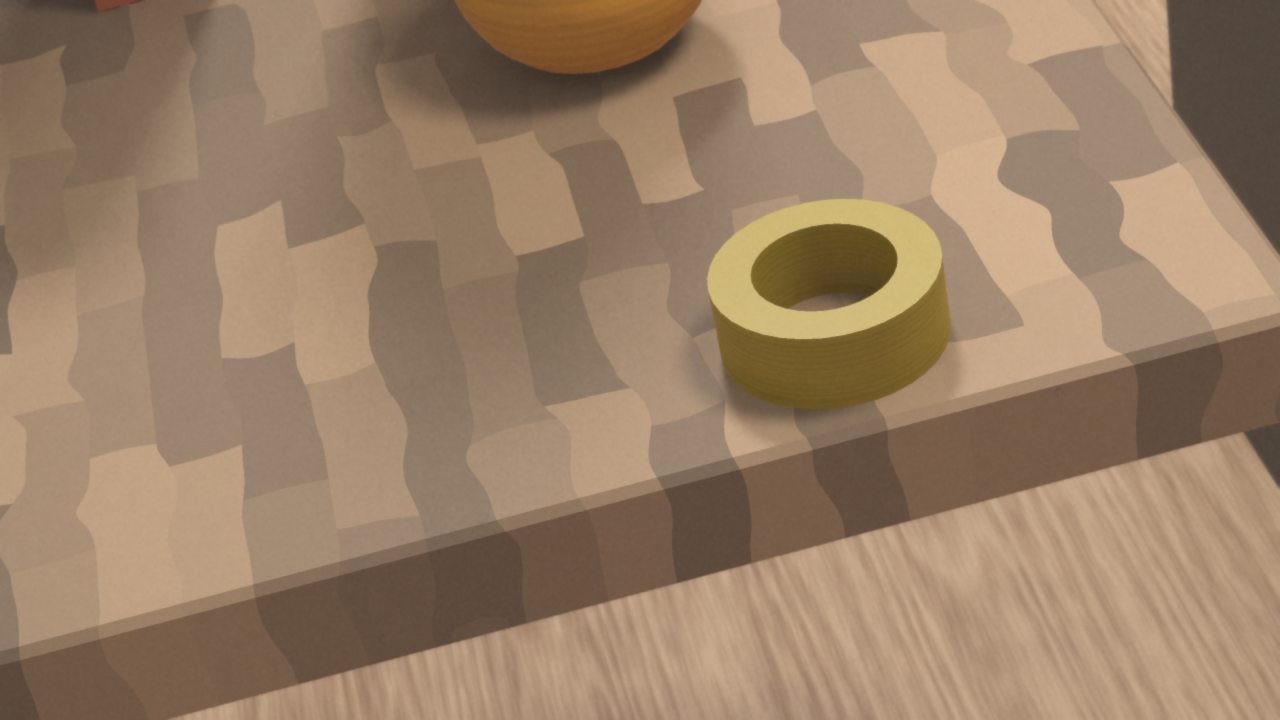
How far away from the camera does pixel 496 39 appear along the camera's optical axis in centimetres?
68.2

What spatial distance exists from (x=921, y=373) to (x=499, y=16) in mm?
161

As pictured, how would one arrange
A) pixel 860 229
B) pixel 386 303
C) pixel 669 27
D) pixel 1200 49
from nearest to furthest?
1. pixel 860 229
2. pixel 386 303
3. pixel 669 27
4. pixel 1200 49

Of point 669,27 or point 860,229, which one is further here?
point 669,27

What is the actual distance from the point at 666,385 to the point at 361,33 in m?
0.194

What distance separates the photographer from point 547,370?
1.980 ft

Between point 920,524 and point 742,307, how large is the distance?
1.102 metres

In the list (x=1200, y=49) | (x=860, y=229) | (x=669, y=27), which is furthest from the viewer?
(x=1200, y=49)

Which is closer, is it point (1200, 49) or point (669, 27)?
point (669, 27)

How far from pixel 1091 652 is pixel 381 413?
101.3 cm

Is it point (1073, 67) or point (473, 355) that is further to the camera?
point (1073, 67)

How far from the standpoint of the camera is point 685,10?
2.238 feet

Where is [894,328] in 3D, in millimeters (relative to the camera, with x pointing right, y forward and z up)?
(53, 567, 7)

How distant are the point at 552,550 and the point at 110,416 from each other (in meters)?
0.116

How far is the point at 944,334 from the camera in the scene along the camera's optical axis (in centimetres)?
58.3

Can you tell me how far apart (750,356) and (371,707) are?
1.078 m

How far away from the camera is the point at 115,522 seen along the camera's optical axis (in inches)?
23.10

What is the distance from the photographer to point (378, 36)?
0.737 metres

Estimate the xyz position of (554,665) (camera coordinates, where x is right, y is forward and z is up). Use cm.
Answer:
(-5.1, 161.9, -18.3)

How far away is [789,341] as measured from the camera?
566 mm

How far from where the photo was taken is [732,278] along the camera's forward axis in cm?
58.6

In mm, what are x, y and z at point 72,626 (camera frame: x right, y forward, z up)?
(-118, 562, -55)

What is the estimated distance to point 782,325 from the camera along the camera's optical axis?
22.44 inches
